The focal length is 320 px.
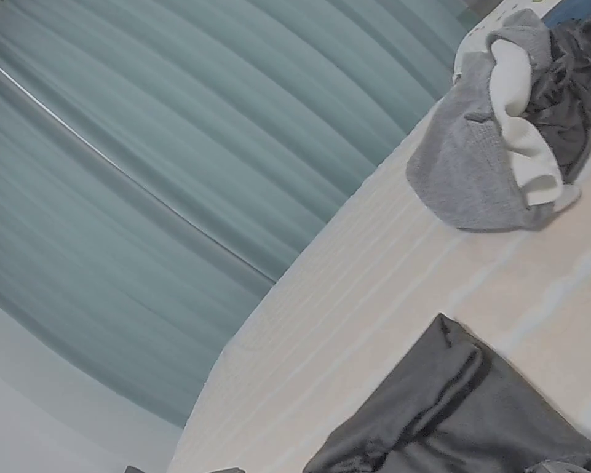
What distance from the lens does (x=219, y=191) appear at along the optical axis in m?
1.64

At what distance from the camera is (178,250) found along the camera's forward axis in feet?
5.83

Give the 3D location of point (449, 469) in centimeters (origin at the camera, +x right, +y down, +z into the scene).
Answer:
(7.6, 12.0, 12.3)

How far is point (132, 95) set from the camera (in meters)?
1.54

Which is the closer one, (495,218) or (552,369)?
(552,369)

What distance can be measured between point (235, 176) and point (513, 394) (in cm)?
157.3

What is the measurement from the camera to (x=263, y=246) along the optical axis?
1700 millimetres

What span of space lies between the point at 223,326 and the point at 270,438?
1594mm

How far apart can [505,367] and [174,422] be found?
2821 mm

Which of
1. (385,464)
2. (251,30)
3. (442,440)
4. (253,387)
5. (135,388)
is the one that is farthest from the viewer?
(135,388)

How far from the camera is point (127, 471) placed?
1857mm

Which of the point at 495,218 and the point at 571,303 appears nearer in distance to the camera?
the point at 571,303

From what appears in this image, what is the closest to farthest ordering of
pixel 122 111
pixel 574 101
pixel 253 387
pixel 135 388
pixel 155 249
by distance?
pixel 574 101 → pixel 253 387 → pixel 122 111 → pixel 155 249 → pixel 135 388

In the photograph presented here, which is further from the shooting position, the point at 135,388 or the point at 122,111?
the point at 135,388

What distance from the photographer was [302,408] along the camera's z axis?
35.8 cm

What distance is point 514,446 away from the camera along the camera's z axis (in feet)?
0.34

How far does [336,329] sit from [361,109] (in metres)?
1.22

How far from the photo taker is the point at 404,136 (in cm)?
140.8

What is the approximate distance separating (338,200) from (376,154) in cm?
27.9

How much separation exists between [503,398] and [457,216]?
0.20 metres

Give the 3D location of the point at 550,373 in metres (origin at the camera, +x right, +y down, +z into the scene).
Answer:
(0.135, 0.069, 0.124)

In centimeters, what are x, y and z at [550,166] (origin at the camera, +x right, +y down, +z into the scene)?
(18.8, -6.5, 19.7)

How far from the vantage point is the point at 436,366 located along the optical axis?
7.01 inches
